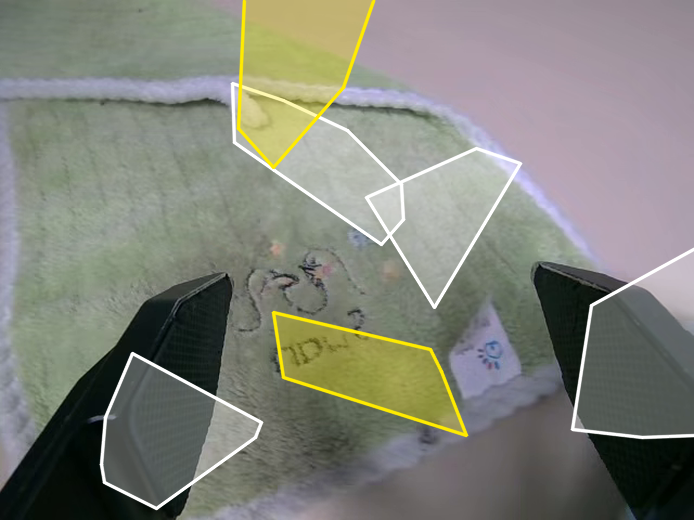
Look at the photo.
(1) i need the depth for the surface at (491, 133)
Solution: About 22.0 centimeters.
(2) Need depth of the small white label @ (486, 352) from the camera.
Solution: About 14.7 centimeters.
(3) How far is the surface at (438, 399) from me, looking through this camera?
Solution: About 13.9 centimeters.
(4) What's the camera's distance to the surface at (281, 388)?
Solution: About 13.9 centimeters.
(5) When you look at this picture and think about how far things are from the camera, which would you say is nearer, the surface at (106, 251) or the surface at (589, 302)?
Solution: The surface at (589, 302).
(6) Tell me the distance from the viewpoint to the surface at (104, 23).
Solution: About 28.4 centimeters.
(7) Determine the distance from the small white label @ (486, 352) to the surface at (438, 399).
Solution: About 2.4 centimeters.
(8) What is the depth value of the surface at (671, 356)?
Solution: About 6.1 centimeters.
